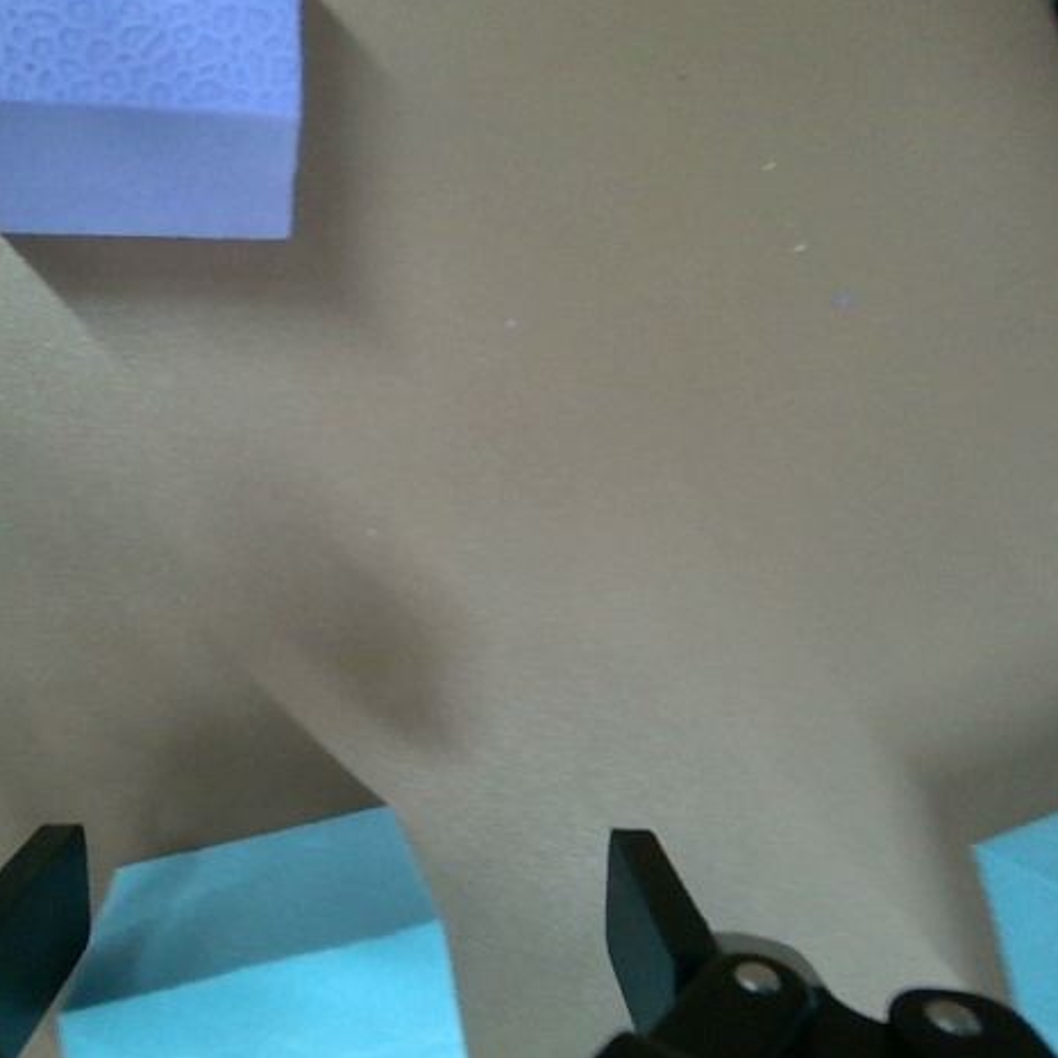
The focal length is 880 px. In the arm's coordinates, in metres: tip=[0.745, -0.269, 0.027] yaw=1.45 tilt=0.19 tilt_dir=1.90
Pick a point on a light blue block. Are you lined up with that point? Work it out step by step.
Light blue block: at (1047, 875)
Spot straight below the gripper: (347, 878)
Gap right in the picture ≈ 0.162 m
Gap up in the picture ≈ -0.018 m
Picture right, in the arm's axes = (cos(yaw), sin(yaw)) = (cos(1.45), sin(1.45)) = (0.121, 0.993)
Picture up, in the arm's axes = (-sin(yaw), cos(yaw)) = (-0.993, 0.121)
Move = gap right × picture right + gap up × picture up = 0.162 × (0.121, 0.993) + (-0.018) × (-0.993, 0.121) = (0.037, 0.159) m
New position = tip + move = (0.745, -0.269) + (0.037, 0.159) = (0.782, -0.110) m
Distance to move = √(0.037² + 0.159²) = 0.163 m
Lined up (within 0.02 m)? 0.163 ≥ 0.02, so no
